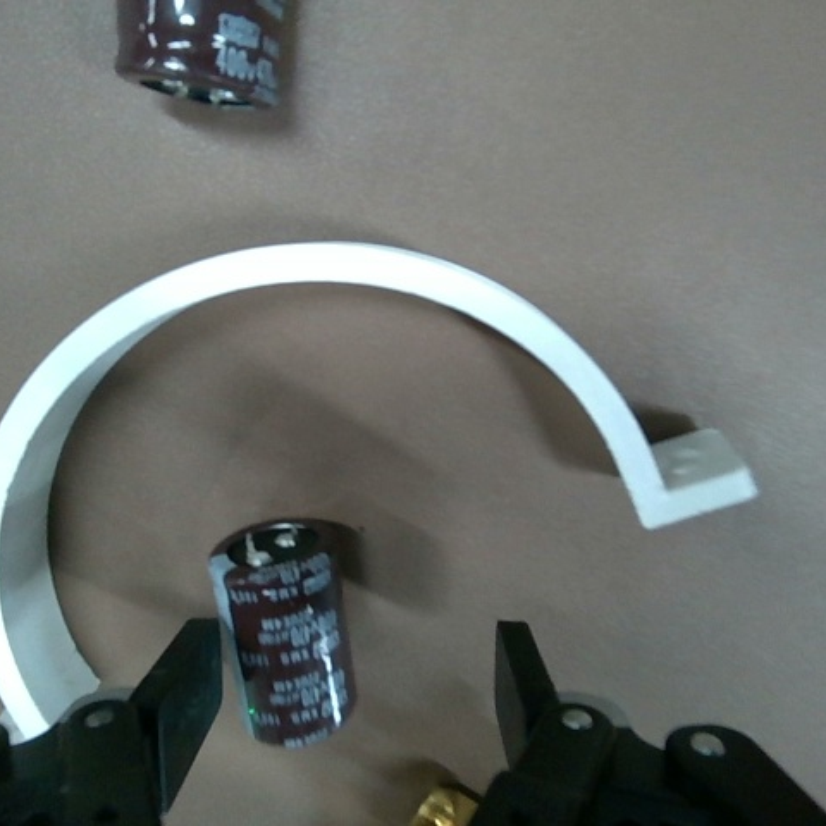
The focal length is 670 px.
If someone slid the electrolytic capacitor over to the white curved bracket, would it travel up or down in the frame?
up
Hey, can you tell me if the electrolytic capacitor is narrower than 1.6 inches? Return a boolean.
True
